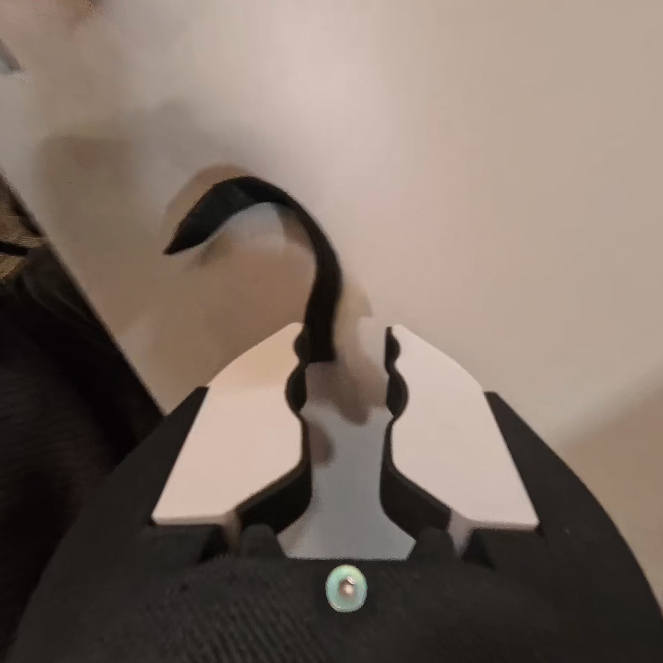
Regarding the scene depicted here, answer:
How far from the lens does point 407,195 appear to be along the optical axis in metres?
0.163

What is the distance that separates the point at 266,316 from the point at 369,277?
0.055 metres

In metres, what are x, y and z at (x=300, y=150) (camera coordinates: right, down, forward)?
(-0.014, -0.088, 0.177)

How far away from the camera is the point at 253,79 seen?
185 millimetres

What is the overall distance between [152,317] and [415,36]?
18.8cm

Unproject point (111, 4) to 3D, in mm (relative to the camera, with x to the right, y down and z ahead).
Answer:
(-120, -179, 208)

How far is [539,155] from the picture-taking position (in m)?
0.150

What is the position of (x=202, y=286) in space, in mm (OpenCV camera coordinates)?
(-66, -23, 185)

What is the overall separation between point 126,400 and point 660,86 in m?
0.333

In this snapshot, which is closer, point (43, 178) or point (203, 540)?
point (203, 540)

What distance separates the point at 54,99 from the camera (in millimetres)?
214

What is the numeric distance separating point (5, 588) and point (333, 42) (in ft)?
1.016

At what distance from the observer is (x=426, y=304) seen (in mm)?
158

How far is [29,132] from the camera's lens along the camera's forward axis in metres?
0.217

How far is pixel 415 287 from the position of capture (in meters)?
0.159

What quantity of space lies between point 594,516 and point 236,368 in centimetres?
9.0

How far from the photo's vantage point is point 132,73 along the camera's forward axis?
202 mm

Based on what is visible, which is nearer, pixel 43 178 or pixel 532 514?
pixel 532 514

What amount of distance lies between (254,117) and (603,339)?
0.193 metres

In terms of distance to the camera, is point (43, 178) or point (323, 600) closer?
point (323, 600)

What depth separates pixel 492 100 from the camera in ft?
0.514
